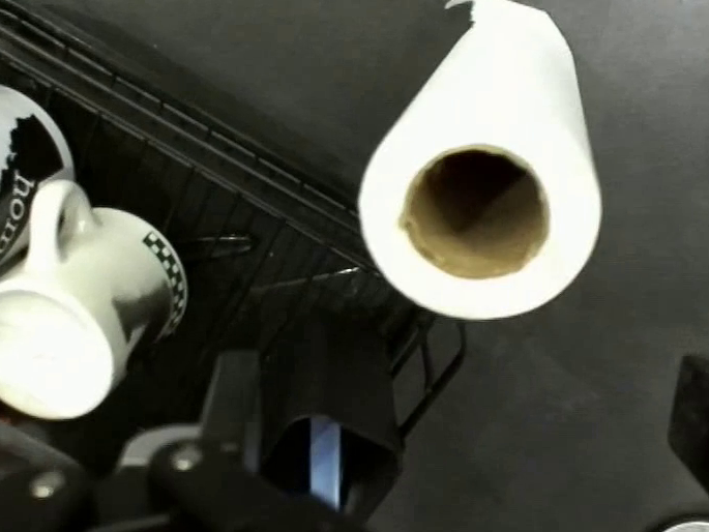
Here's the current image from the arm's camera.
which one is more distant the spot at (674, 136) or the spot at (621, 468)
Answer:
The spot at (621, 468)
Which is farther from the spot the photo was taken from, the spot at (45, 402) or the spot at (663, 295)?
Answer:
The spot at (663, 295)
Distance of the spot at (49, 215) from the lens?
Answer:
0.344 meters
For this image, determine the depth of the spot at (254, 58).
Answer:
0.412 meters
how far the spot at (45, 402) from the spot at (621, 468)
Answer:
0.344 meters
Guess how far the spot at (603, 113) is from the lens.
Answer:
0.399 meters
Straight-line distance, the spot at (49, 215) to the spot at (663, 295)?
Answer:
0.327 meters
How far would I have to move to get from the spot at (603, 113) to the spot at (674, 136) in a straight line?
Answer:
0.038 meters
